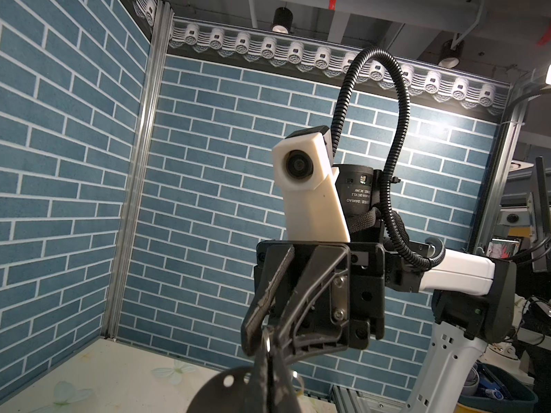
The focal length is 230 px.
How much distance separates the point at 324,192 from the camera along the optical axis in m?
0.15

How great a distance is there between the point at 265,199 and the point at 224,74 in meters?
0.37

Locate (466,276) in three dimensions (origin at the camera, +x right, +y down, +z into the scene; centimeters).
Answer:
(25.3, 8.8, 31.1)

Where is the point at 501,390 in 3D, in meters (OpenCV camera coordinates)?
(0.702, 0.532, 0.701)

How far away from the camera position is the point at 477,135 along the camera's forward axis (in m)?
0.69

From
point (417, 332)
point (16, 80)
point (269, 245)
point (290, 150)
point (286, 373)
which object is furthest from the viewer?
point (417, 332)

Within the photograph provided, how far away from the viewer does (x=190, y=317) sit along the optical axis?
2.331 feet

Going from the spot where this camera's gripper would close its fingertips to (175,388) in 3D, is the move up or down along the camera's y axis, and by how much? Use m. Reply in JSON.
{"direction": "down", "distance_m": 0.367}

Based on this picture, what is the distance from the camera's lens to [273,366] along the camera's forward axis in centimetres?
7.8

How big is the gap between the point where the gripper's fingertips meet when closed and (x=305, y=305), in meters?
0.04

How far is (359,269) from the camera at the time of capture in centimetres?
15.6

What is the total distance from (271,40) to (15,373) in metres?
0.98

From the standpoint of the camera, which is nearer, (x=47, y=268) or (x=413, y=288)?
(x=413, y=288)

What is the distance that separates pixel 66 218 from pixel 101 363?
36.1 centimetres

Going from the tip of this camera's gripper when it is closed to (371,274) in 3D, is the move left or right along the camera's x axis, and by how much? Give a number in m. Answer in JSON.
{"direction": "right", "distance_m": 0.068}

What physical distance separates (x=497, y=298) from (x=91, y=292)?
0.90m

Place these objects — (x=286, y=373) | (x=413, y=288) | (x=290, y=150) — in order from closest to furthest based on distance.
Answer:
(x=286, y=373)
(x=290, y=150)
(x=413, y=288)

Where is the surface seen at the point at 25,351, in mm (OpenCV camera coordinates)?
(-544, 292, 457)

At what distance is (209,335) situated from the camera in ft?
2.32

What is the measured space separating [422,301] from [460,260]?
0.47 meters

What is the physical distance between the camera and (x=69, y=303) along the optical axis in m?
0.55

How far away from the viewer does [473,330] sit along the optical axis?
36.0 centimetres

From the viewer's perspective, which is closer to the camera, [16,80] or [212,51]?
[16,80]

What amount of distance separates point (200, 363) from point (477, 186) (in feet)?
3.20

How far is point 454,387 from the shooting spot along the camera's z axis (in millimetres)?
364

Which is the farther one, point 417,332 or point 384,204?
point 417,332

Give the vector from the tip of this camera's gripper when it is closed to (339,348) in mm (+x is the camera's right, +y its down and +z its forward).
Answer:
(43, 23, 47)
